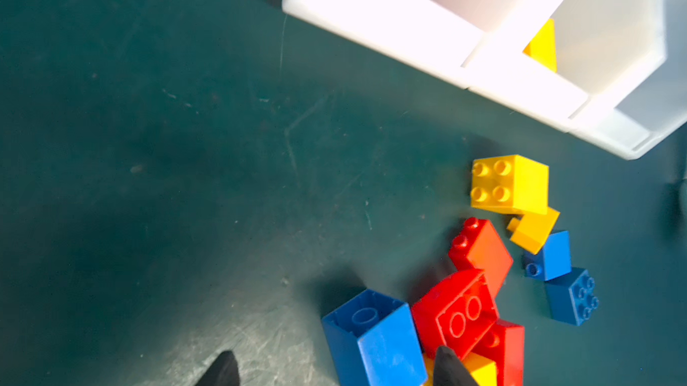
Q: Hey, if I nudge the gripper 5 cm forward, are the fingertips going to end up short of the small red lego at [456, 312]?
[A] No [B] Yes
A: B
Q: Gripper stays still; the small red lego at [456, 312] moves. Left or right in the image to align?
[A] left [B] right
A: A
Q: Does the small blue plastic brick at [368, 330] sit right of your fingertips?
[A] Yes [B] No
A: A
